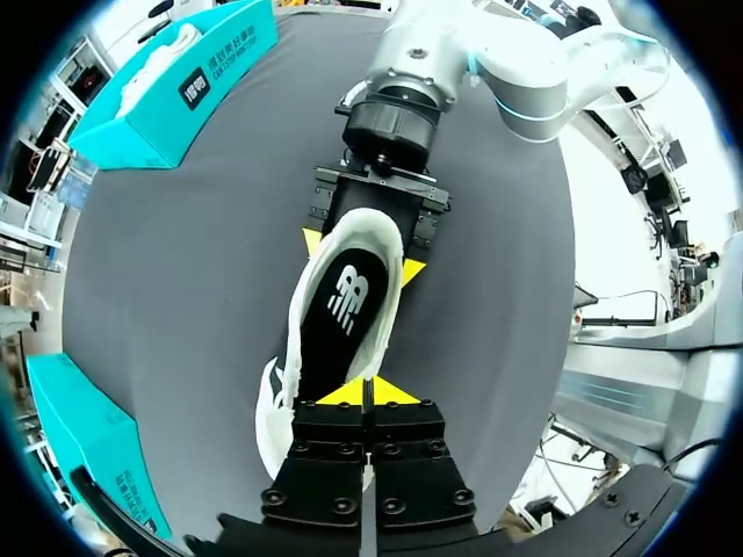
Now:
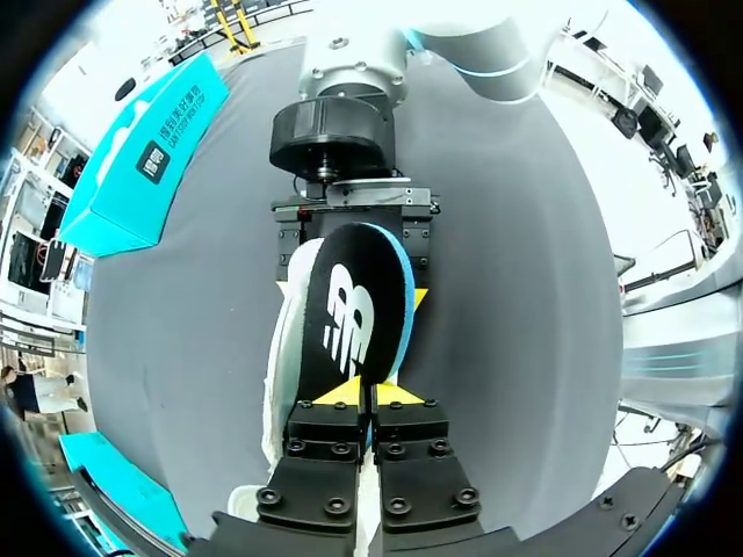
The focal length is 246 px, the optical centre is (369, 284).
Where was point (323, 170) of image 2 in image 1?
[381, 156]
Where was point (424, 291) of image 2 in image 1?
[422, 265]
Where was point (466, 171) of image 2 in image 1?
[473, 181]
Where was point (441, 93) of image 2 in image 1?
[473, 107]
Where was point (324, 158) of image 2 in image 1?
[384, 148]
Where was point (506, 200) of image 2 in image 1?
[499, 214]
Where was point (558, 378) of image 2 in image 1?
[506, 368]
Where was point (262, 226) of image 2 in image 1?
[291, 177]
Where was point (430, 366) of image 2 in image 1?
[409, 327]
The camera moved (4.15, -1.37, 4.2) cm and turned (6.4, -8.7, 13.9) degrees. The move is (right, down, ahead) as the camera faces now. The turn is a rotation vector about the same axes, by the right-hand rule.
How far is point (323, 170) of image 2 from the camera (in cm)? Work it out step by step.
Match in image 1: (381, 156)
Lens distortion: too large to triangulate
Depth by eye ≈ 13.1 cm
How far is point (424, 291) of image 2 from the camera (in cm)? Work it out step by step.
Match in image 1: (422, 265)
Lens distortion: small
Without the rotation = (422, 265) rotated by (-6.4, 8.7, -13.9) degrees = (459, 275)
Shift in x = 459 − 424 = 35 px
Pixels from centre = 459 − 369 = 90 px
Depth = (focal length × move right − pixels from centre × move ahead) ÷ shift = (246 × 4.15 − 90 × 4.2) ÷ 35 = (1020.9 − 378) ÷ 35 = 642.9 ÷ 35 = 18.4 cm
